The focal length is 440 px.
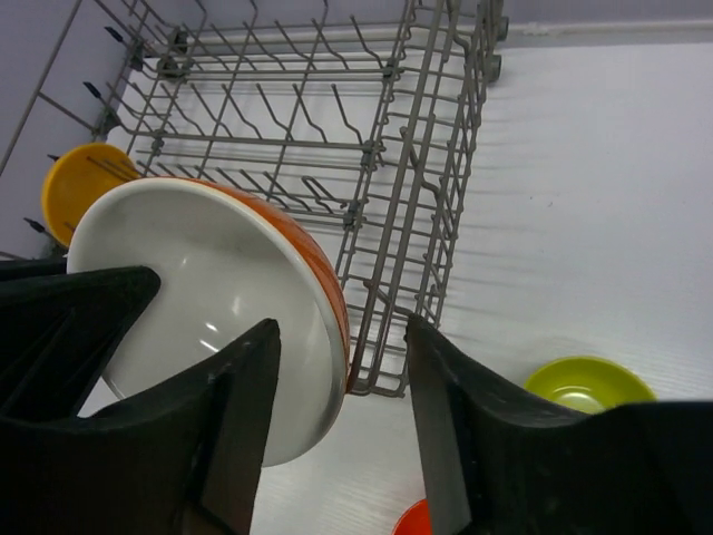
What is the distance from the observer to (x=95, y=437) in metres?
0.047

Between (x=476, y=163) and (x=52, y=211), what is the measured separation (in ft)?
1.501

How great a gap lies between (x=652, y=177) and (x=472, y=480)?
1.528 ft

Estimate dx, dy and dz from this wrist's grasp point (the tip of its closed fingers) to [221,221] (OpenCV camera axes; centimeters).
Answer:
(-5.0, -3.9, 2.7)

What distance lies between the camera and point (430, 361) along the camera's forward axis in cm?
10.2

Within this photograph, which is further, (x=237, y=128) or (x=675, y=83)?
(x=237, y=128)

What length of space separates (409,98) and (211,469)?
0.498 m

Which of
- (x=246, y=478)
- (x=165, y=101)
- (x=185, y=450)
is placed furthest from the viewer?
(x=165, y=101)

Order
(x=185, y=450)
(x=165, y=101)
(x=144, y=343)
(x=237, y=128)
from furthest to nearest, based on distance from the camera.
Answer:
1. (x=165, y=101)
2. (x=237, y=128)
3. (x=144, y=343)
4. (x=185, y=450)

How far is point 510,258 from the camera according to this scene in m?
0.446

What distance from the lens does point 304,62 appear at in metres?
0.577

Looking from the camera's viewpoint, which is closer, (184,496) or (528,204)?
(184,496)

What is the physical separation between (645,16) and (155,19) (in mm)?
625

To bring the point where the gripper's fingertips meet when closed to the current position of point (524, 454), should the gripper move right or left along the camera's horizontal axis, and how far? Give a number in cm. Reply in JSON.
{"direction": "right", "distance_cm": 2.3}

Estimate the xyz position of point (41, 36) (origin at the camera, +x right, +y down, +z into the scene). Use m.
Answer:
(-0.363, -0.268, 0.499)

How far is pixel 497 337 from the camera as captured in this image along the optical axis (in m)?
0.430

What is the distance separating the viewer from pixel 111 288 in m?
0.172

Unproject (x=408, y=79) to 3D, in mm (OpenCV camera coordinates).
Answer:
(58, -224, 514)

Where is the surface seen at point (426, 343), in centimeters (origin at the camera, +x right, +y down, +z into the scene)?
(1.7, 1.9, 11.4)

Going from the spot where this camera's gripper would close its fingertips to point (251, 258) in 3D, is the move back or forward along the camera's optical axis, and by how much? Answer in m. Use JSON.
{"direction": "forward", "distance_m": 0.038}

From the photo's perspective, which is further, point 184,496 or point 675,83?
point 675,83

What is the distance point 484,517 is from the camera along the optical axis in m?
0.067

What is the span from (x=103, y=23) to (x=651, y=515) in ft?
2.348

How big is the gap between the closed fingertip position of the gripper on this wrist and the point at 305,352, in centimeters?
3.8

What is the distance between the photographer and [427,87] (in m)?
0.506

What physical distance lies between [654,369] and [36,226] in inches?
26.18

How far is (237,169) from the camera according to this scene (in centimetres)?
55.2
